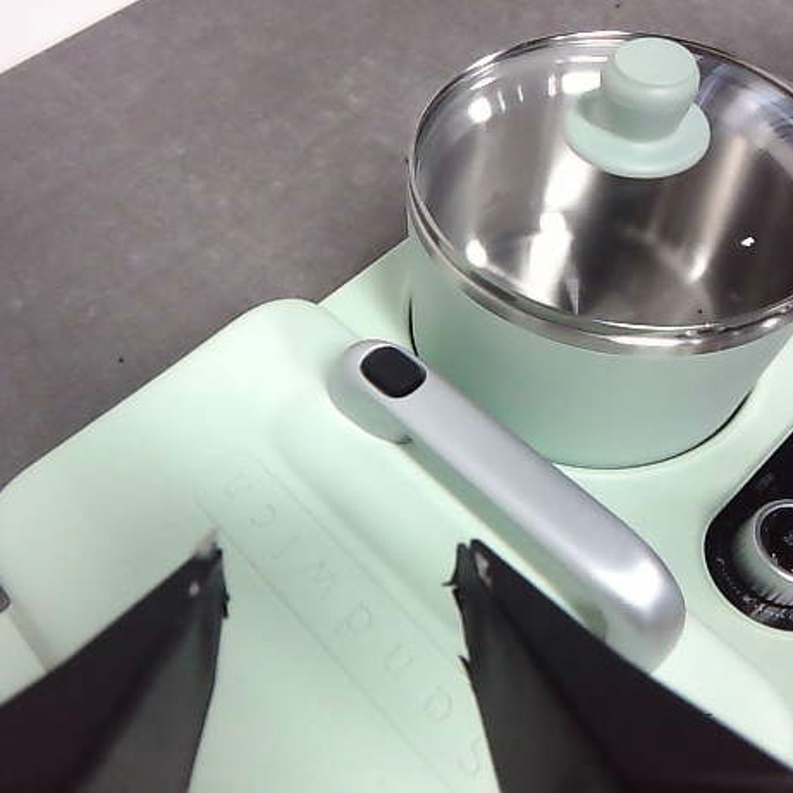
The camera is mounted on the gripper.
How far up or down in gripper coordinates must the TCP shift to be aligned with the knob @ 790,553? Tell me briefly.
Move the gripper 8.4cm down.
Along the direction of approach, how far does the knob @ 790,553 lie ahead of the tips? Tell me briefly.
Looks like 13.5cm.
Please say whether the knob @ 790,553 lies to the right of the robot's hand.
yes
